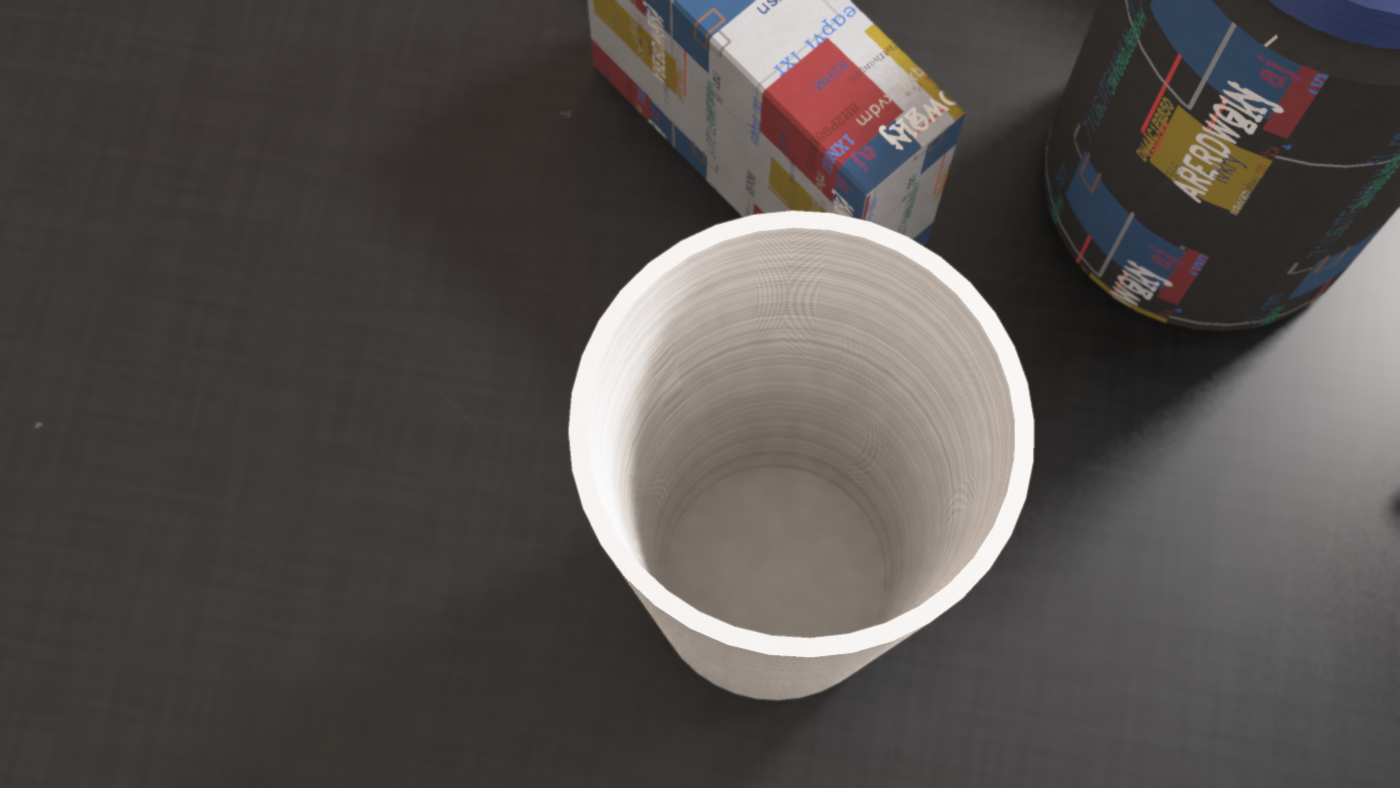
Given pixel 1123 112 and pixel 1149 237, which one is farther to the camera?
pixel 1149 237

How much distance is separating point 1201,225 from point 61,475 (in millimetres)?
248

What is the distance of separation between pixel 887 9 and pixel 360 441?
0.523ft

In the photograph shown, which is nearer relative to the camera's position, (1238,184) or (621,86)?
(1238,184)

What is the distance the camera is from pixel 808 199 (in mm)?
422

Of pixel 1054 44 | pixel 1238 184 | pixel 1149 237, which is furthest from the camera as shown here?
pixel 1054 44

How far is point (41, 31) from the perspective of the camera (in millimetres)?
480

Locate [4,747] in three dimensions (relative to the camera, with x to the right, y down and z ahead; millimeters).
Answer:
(-146, 74, 430)

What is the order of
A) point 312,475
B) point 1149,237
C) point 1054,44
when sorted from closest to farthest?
point 1149,237 → point 312,475 → point 1054,44

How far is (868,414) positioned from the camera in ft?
1.322

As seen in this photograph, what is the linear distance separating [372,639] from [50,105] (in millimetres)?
149

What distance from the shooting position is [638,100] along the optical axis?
468 mm

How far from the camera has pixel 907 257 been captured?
1.124 ft

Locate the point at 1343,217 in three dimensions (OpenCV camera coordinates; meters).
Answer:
(0.124, -0.034, 0.393)

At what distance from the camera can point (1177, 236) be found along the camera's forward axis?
41.3cm

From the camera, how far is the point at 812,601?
0.436 metres

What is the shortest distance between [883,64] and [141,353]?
178 millimetres

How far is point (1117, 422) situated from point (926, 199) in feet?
0.224

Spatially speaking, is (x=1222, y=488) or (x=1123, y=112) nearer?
(x=1123, y=112)

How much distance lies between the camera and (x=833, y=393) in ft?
1.322

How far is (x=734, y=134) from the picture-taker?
0.431 m

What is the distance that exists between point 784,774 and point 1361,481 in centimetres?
14.2

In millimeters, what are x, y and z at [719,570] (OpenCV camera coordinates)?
(4, 38, 438)
